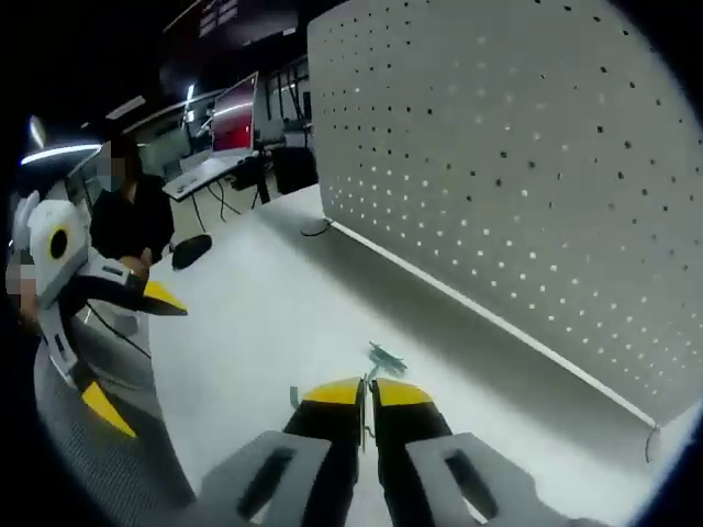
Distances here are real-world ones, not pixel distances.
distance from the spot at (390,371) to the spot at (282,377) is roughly 107 millimeters
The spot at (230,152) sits 587 millimeters from the camera.
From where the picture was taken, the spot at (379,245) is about 344 millimeters away.
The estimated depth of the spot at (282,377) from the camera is 205 millimeters.
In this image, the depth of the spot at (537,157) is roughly 128 millimeters.
